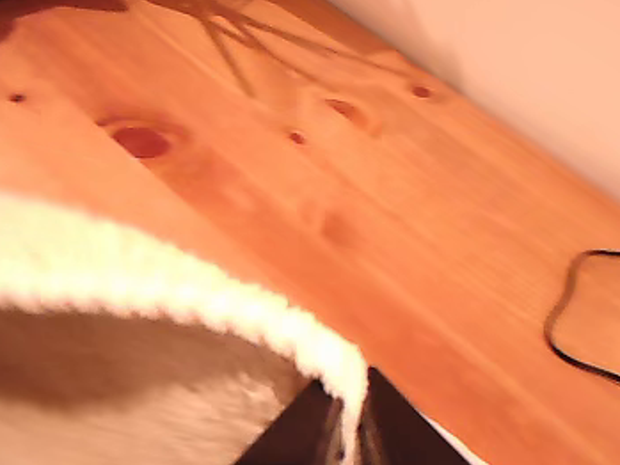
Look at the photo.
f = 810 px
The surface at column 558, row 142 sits 58.4 cm from the camera.
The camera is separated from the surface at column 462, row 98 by 61.2 cm.
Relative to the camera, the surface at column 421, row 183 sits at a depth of 54.9 cm.
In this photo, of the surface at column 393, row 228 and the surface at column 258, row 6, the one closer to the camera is the surface at column 393, row 228.
